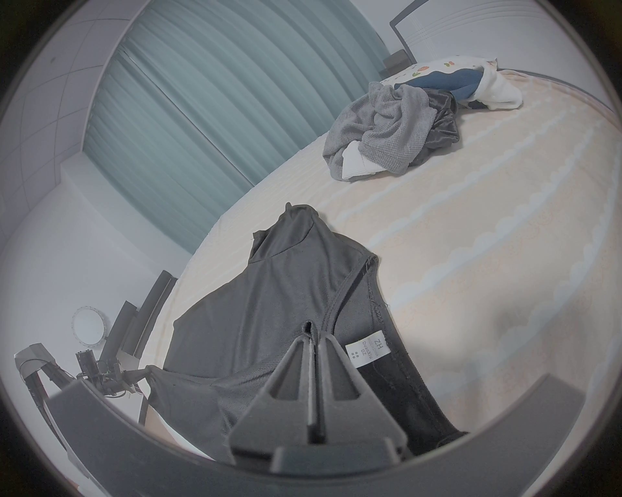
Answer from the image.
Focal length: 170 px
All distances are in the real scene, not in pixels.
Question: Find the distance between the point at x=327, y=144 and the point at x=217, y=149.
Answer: 149.8 cm.

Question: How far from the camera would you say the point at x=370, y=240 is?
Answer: 19.1 cm.

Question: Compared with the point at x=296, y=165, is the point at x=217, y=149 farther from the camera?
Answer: Yes.

